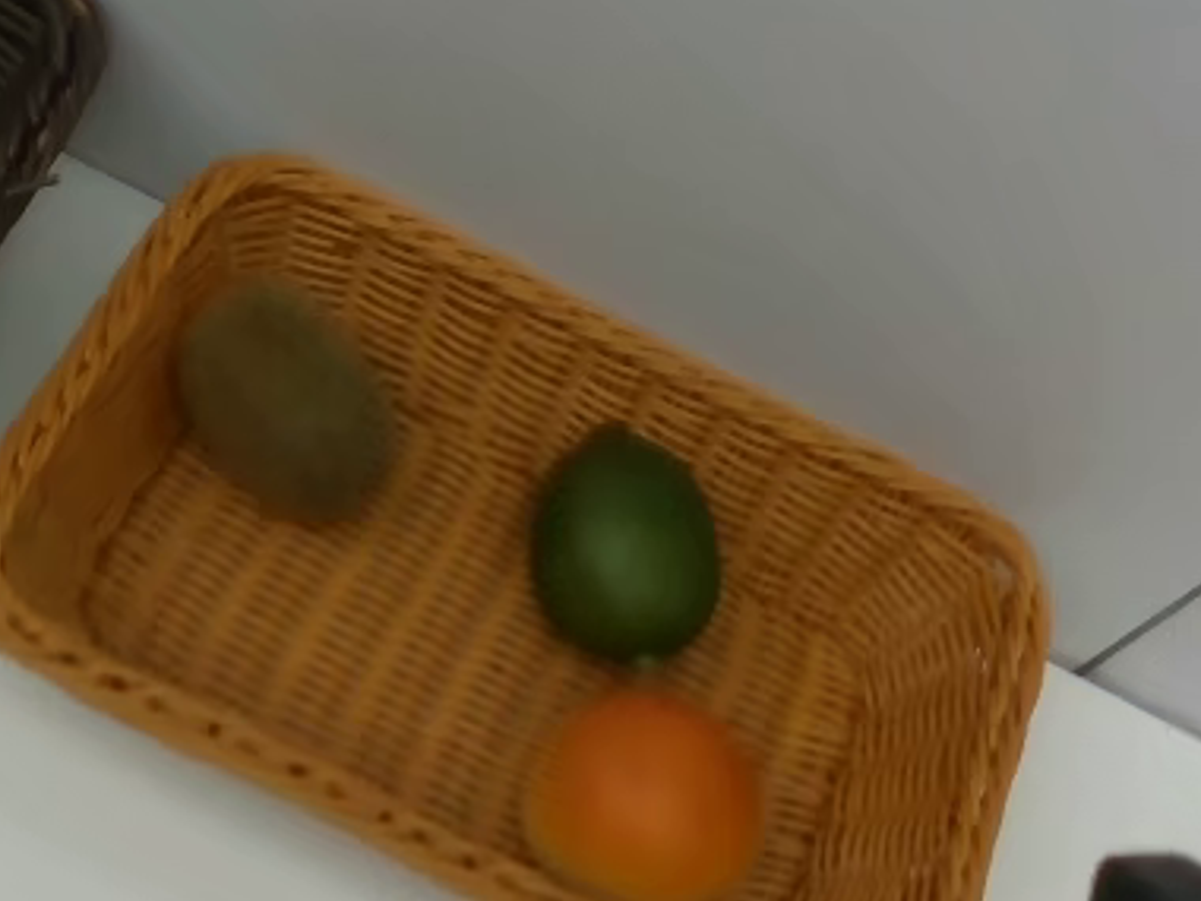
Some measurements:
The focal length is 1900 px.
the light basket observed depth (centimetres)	53
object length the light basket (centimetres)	30
